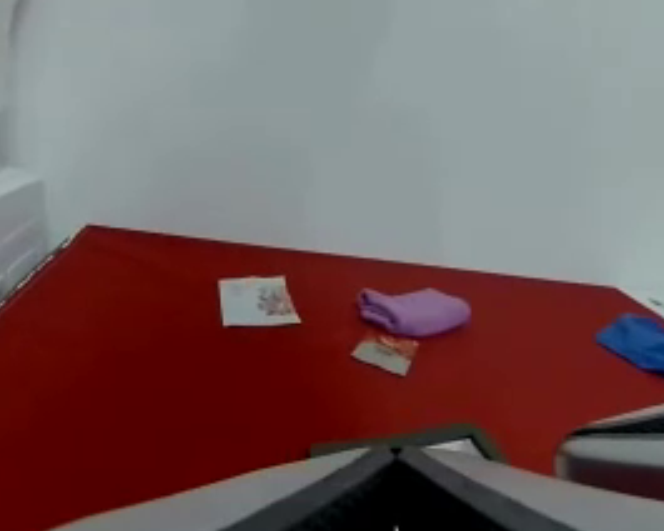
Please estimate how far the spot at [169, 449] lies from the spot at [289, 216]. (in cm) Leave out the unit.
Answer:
42.5
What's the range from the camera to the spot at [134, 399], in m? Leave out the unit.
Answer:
0.279
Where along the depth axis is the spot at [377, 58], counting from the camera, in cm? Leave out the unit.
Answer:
54.1
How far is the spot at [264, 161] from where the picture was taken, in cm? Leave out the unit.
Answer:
57.3
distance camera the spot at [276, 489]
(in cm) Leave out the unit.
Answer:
7.8
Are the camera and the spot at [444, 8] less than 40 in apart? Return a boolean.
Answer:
True
